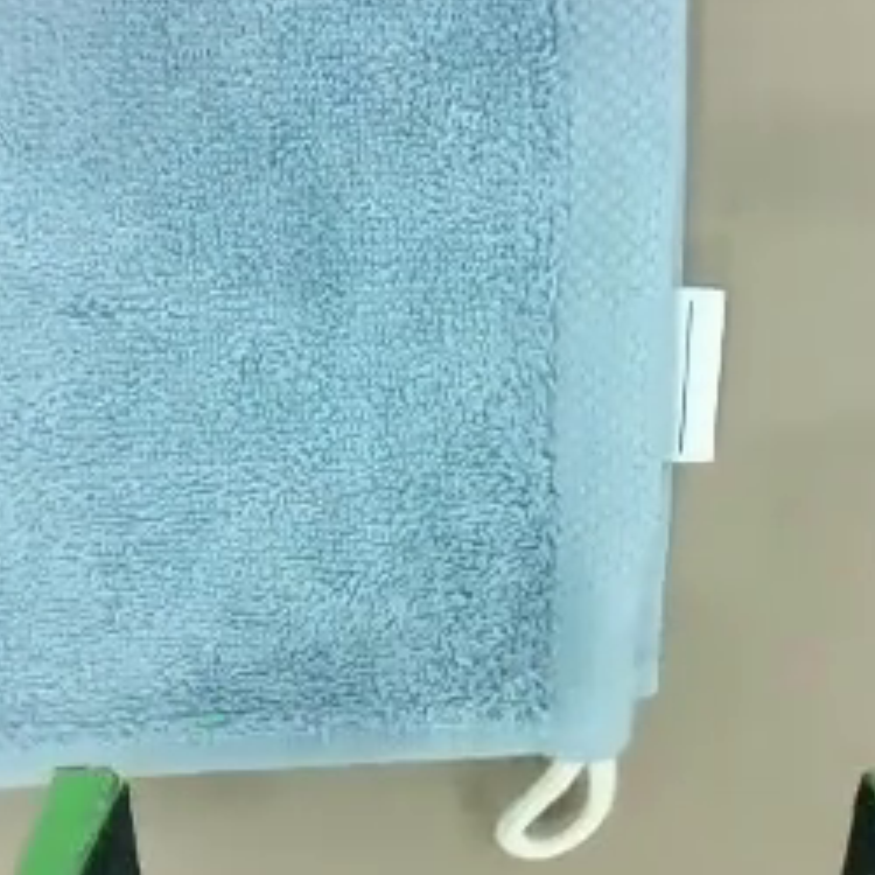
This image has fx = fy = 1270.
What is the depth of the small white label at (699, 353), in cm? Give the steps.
Real size ≈ 3.1 cm
Opposite edges: (695, 464), (702, 289)
Size in pixels = √((702 - 695)² + (464 - 289)²) = 175 px
Distance = focal length · real size / size in pixels = 1270 · 3.1 / 175 = 22.5 cm
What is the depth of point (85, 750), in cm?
21.8
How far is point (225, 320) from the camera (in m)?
0.198
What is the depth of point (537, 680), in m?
0.226
